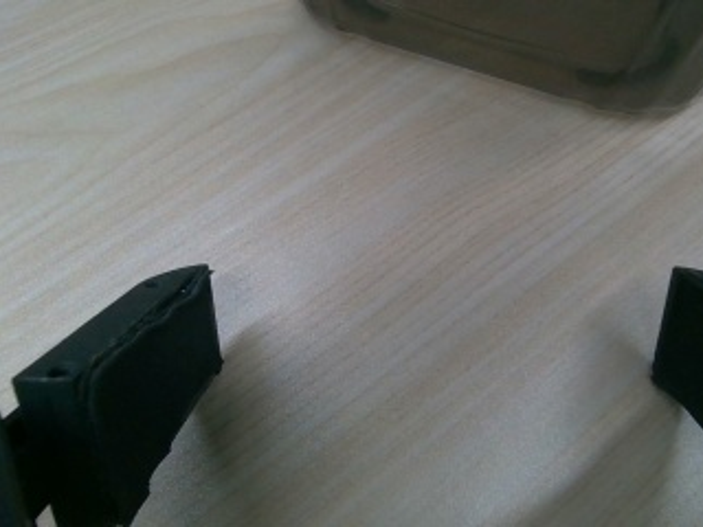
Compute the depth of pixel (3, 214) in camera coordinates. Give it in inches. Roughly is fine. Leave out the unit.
5

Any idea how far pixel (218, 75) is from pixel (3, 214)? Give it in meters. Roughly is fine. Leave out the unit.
0.07

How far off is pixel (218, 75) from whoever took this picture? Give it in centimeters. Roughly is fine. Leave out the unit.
14

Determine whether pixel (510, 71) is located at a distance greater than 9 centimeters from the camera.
yes

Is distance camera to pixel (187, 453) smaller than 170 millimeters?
yes

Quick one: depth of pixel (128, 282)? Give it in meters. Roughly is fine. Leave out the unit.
0.11

